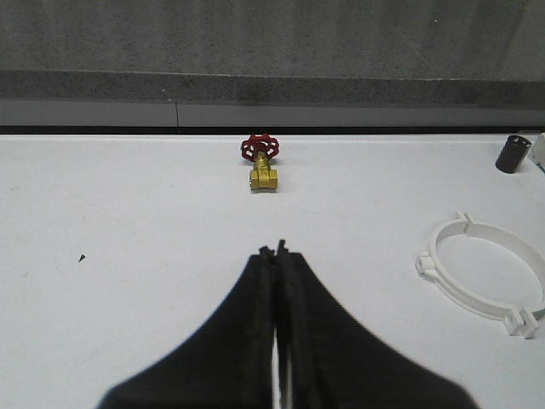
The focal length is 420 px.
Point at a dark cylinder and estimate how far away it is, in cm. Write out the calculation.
Location: (513, 152)
Opposite edges: (504, 171), (521, 137)
Span in pixels = √((521 − 504)² + (171 − 137)²) = 38 px
Real span ≈ 5.1 cm
Distance = focal length × real span ÷ span in pixels = 420 × 5.1 ÷ 38 = 56.4 cm
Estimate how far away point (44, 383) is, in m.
0.332
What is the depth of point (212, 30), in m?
0.625
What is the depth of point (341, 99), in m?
0.608
